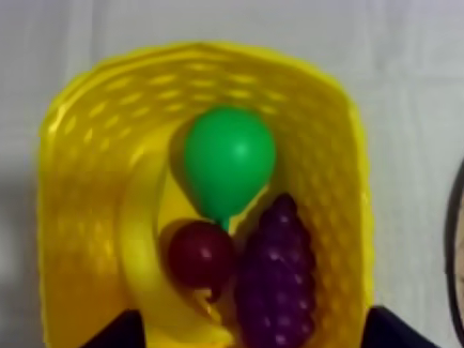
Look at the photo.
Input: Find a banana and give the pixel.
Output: (144, 285)
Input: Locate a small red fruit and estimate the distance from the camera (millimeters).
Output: (200, 254), 284 mm
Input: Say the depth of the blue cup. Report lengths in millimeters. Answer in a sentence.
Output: No blue cup in view, so I can't say.
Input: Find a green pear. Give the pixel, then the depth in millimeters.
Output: (229, 159), 273 mm
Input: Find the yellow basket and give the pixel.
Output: (346, 214)
